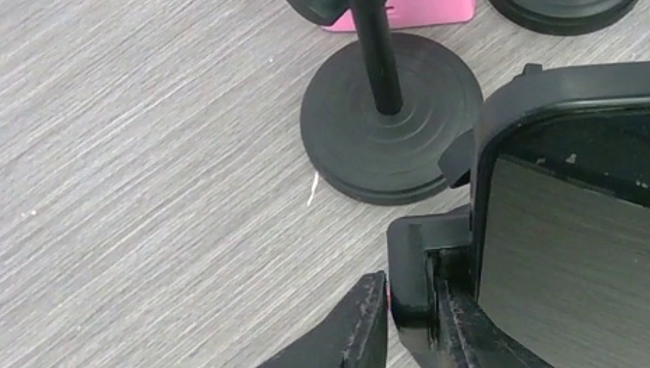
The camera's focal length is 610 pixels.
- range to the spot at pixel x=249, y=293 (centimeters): 35.7
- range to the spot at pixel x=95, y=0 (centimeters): 46.2
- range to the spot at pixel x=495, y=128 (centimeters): 8.4
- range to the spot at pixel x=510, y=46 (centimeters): 38.1
